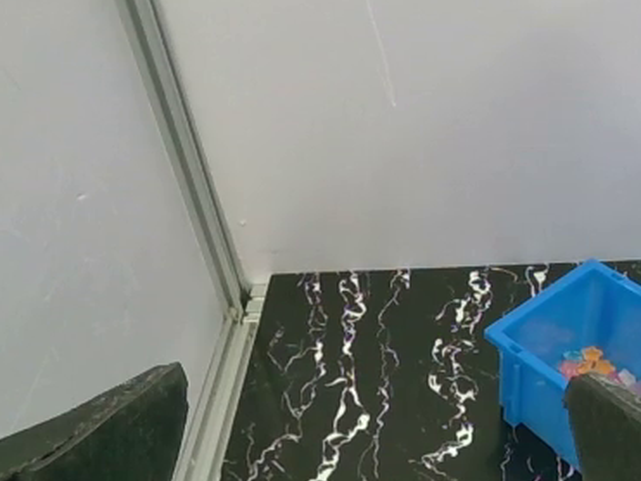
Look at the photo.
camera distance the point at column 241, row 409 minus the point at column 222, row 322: -15 cm
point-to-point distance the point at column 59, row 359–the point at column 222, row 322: 35 cm
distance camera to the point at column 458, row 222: 81 cm
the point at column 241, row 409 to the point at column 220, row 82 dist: 35 cm
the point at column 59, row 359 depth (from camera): 54 cm
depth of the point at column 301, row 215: 84 cm
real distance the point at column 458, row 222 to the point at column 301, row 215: 19 cm
